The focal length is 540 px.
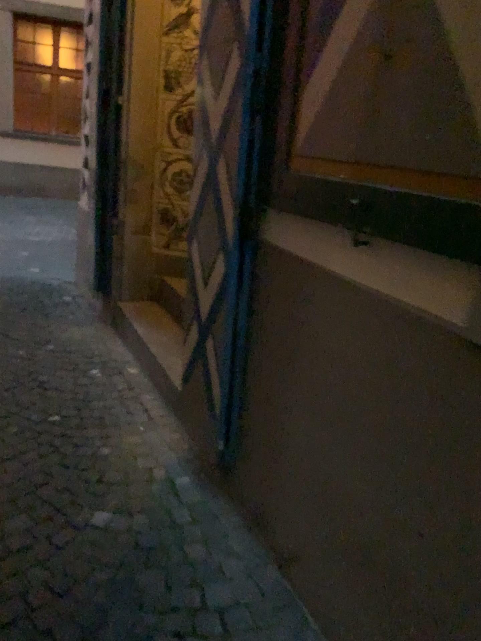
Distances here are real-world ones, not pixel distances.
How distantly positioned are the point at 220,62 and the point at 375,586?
1512 mm

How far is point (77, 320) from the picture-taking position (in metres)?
3.77

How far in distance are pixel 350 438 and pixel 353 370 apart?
0.17 metres

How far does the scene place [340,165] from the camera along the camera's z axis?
4.22 feet

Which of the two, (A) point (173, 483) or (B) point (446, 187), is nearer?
(B) point (446, 187)

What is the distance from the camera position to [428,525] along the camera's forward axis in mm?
1100

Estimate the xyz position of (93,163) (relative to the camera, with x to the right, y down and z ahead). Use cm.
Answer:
(-92, -95, 338)

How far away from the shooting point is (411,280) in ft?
3.72

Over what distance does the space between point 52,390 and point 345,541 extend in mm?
1853

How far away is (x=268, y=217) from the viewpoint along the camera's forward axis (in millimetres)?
1643

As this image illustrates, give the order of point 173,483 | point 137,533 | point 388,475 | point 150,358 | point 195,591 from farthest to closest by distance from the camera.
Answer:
point 150,358 → point 173,483 → point 137,533 → point 195,591 → point 388,475

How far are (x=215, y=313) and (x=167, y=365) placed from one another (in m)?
0.93

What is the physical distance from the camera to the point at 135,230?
3.48m

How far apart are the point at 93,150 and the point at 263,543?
2.58 m

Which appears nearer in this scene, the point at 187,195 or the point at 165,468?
the point at 165,468

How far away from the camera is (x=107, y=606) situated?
153 centimetres

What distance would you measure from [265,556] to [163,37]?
2.87m

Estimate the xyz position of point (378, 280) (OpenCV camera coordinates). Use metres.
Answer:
(0.32, -0.08, 1.22)

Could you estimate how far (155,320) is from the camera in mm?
3197

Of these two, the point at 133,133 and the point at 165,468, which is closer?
the point at 165,468

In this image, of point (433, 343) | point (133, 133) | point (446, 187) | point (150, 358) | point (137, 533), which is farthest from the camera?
point (133, 133)

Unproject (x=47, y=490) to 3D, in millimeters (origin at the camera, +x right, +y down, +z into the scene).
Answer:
(-713, 659, 2000)

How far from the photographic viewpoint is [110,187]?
3461 mm
